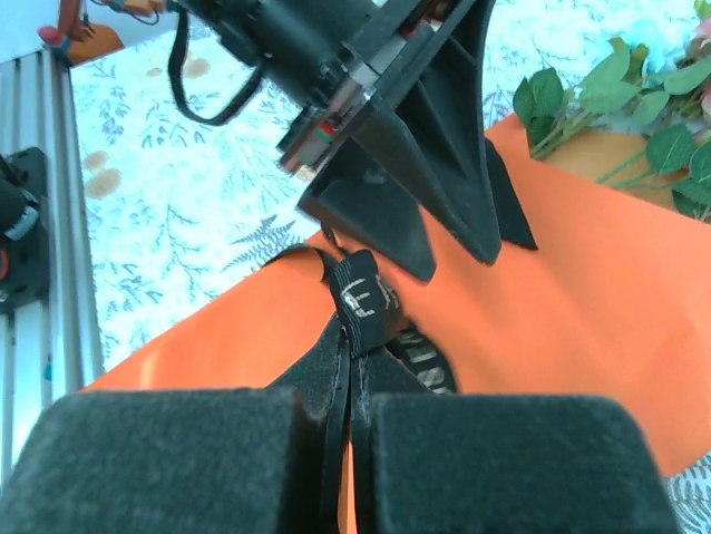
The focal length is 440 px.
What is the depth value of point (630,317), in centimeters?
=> 25.9
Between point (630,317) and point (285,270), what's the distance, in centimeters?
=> 22.5
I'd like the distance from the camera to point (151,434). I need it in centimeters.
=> 3.3
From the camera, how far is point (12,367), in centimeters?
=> 34.9
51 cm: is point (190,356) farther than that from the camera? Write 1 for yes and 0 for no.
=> 0
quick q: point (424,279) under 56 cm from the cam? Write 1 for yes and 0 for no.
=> 1
